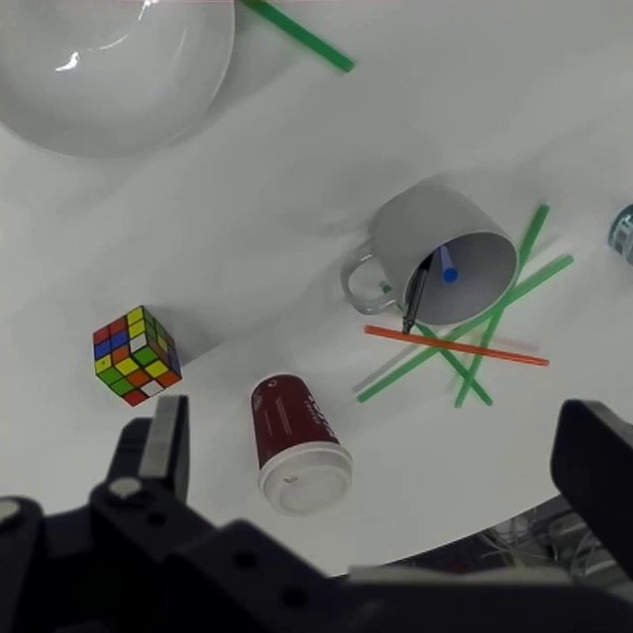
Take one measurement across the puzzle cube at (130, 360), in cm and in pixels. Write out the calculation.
Physical size ≈ 7.0 cm
Edges: (100, 378), (169, 337)
Apparent size = √((169 - 100)² + (378 - 337)²) = 80 px
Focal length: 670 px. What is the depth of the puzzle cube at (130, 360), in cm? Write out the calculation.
Depth = focal length · physical size / apparent size = 670 · 7.0 / 80 = 58.6 cm
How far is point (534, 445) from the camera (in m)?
0.849
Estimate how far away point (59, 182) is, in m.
0.493
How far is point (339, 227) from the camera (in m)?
0.570
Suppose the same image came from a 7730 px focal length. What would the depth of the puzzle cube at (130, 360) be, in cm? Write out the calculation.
Depth = focal length · physical size / apparent size = 7730 · 7.0 / 80 = 676.4 cm
